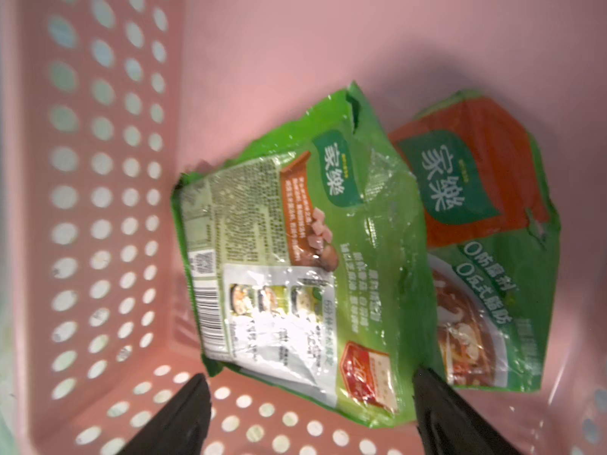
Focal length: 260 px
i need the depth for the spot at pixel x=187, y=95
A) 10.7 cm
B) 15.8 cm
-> B
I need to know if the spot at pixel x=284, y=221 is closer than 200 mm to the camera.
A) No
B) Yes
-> B
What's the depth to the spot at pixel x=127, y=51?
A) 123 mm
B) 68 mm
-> A
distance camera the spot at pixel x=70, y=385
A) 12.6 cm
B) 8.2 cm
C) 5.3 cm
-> A
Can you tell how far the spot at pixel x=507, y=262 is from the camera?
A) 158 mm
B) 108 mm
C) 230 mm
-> B
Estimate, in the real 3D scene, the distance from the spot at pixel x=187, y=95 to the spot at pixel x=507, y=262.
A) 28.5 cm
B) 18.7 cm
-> B
